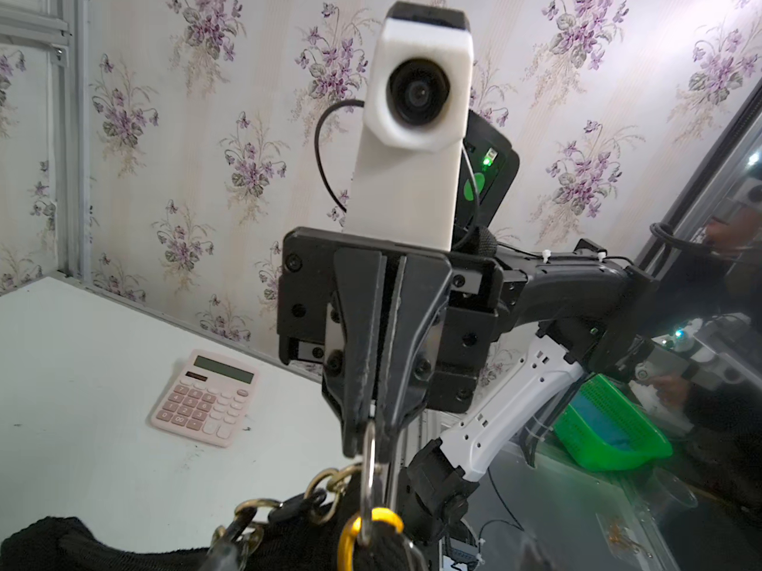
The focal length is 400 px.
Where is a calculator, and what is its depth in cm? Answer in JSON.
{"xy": [203, 404], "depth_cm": 61.0}
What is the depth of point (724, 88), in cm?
58.1
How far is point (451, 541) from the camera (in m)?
0.590
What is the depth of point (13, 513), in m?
0.423
